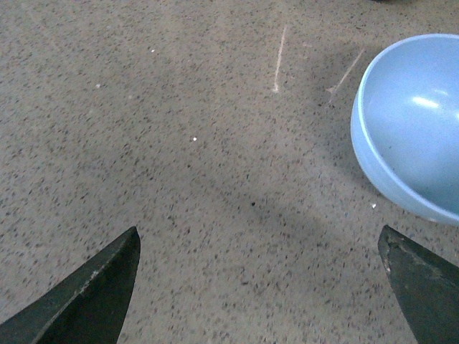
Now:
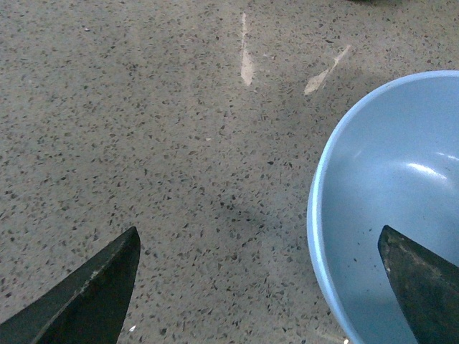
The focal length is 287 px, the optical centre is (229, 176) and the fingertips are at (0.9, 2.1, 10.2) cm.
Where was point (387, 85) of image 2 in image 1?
[397, 43]
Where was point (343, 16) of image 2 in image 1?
[368, 11]
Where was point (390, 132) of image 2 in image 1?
[404, 76]
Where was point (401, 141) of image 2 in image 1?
[413, 83]
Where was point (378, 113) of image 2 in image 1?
[395, 63]
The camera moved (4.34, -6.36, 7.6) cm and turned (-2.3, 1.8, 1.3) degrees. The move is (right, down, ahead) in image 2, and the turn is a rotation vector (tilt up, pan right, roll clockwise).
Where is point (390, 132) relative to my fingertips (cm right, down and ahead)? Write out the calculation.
In image 1: (404, 76)
Lens distortion: small
With the camera's turn undone = (404, 76) rotated by (2.3, -1.8, -1.3) degrees = (392, 61)
Disparity in y = 61 − 132 = -71 px
Pixels from centre = 61 − 176 = -115 px
Depth = (focal length × move down − pixels from centre × move ahead) ÷ disparity = (287 × (-6.36) − (-115) × 7.6) ÷ (-71) = (-1825.32 − (-874)) ÷ (-71) = -951.32 ÷ (-71) = 13.4 cm
Right of the camera = (x − centre x) × depth ÷ focal length = (390 − 229) × 13.4 ÷ 287 = 7.5 cm
Down from the camera = (y − centre y) × depth ÷ focal length = (132 − 176) × 13.4 ÷ 287 = -2.1 cm
From the fingertips = (right, down, depth) − fingertips = (7.5, -2.1, 13.4) − (0.9, 2.1, 10.2) = (6.6, -4.2, 3.2) cm
If I closed now, would that point be between the fingertips? no
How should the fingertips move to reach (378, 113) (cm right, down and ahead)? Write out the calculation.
In image 1: (395, 63)
Lens distortion: small
With the camera's turn undone = (395, 63) rotated by (2.3, -1.8, -1.3) degrees = (383, 48)
Disparity in y = 48 − 113 = -65 px
Pixels from centre = 48 − 176 = -128 px
Depth = (focal length × move down − pixels from centre × move ahead) ÷ disparity = (287 × (-6.36) − (-128) × 7.6) ÷ (-65) = (-1825.32 − (-972.8)) ÷ (-65) = -852.52 ÷ (-65) = 13.1 cm
Right of the camera = (x − centre x) × depth ÷ focal length = (378 − 229) × 13.1 ÷ 287 = 6.8 cm
Down from the camera = (y − centre y) × depth ÷ focal length = (113 − 176) × 13.1 ÷ 287 = -2.9 cm
From the fingertips = (right, down, depth) − fingertips = (6.8, -2.9, 13.1) − (0.9, 2.1, 10.2) = (5.9, -5.0, 2.9) cm
If I closed now, would that point be between the fingertips? no
